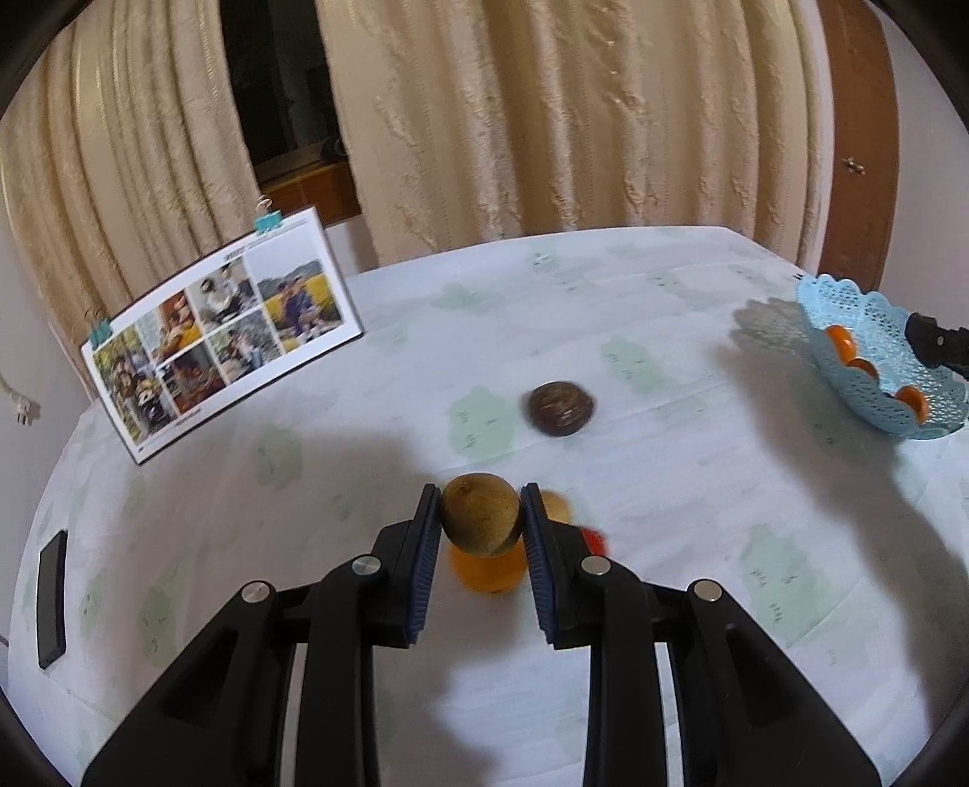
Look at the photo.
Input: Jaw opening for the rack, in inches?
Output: Not in frame
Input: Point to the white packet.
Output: White packet not visible
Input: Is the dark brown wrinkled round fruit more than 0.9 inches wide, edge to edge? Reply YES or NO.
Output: YES
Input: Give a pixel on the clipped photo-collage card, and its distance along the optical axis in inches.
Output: column 223, row 330, 11.3 inches
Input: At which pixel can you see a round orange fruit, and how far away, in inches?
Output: column 487, row 572, 5.7 inches
